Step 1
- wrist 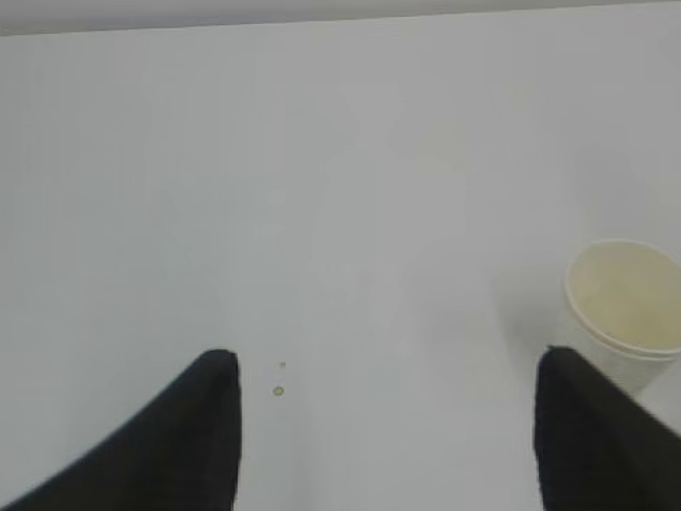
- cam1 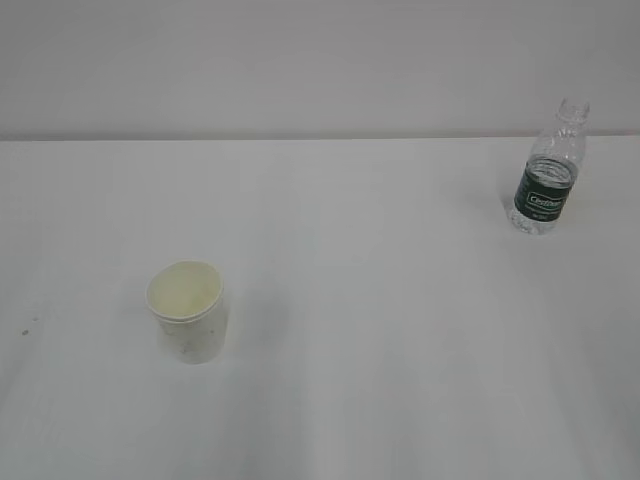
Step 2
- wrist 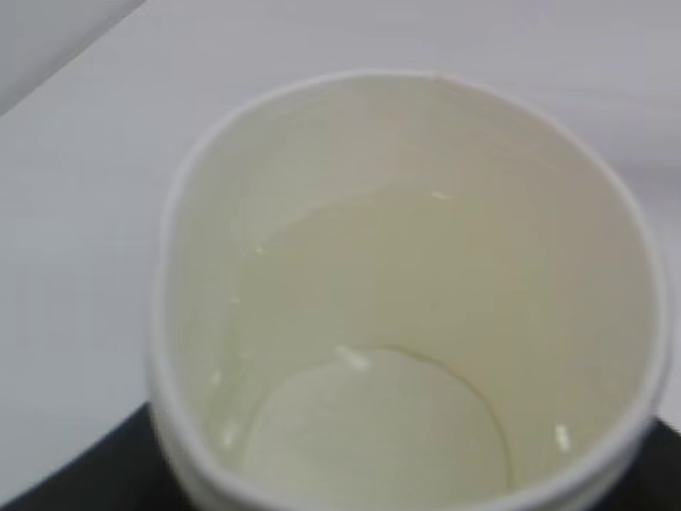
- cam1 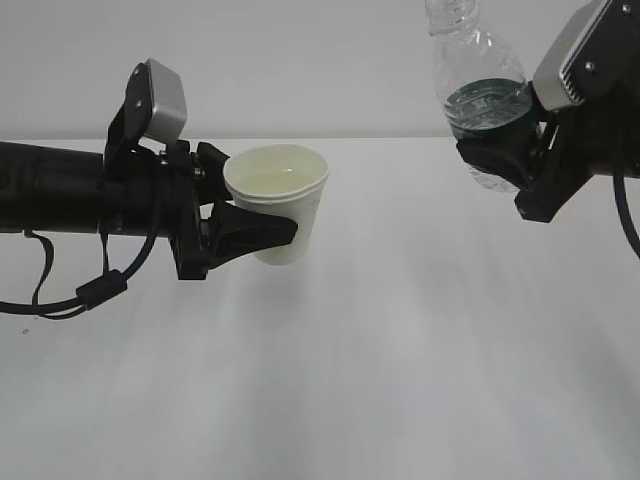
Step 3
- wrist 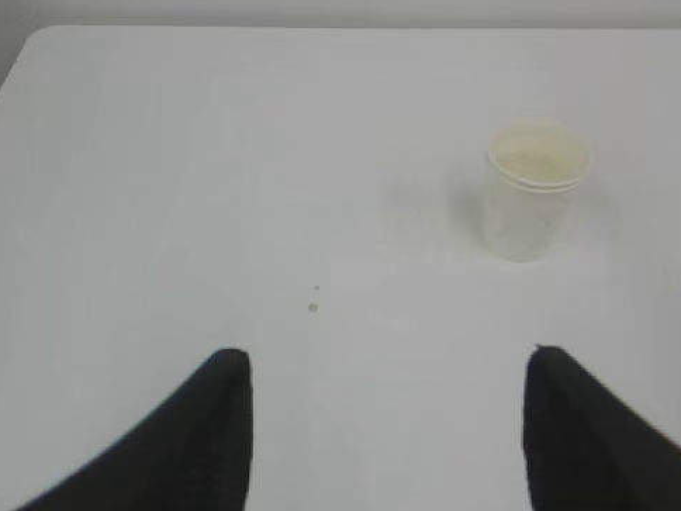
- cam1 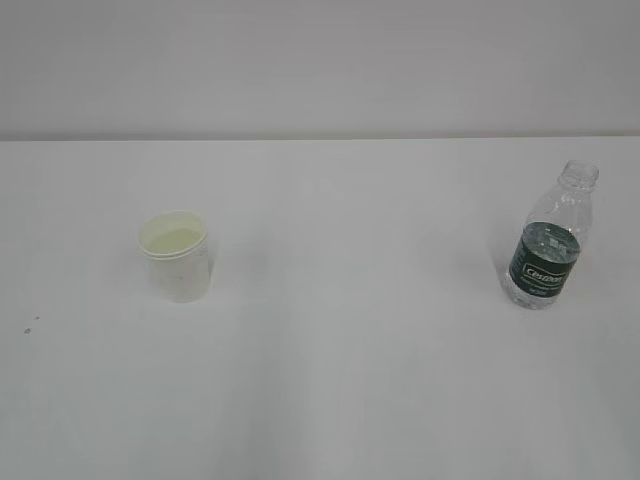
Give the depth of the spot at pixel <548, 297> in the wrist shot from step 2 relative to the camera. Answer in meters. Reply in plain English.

The depth is 0.116 metres.

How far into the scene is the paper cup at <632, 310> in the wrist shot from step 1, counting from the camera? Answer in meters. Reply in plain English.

I'd say 0.396 metres.

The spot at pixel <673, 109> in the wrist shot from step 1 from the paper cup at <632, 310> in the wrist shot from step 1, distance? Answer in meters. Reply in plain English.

Just about 0.255 metres.

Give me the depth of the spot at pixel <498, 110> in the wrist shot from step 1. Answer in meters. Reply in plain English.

Approximately 0.567 metres.

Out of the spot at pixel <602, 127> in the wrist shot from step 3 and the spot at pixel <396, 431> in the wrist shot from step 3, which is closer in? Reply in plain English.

The spot at pixel <396, 431> in the wrist shot from step 3 is closer to the camera.

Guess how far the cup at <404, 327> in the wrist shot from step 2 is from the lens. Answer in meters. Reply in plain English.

Estimated at 0.144 metres.

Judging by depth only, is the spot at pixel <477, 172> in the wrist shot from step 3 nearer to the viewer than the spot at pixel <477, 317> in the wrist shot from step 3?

No

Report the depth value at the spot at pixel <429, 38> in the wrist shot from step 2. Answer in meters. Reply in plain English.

Looks like 0.600 metres.

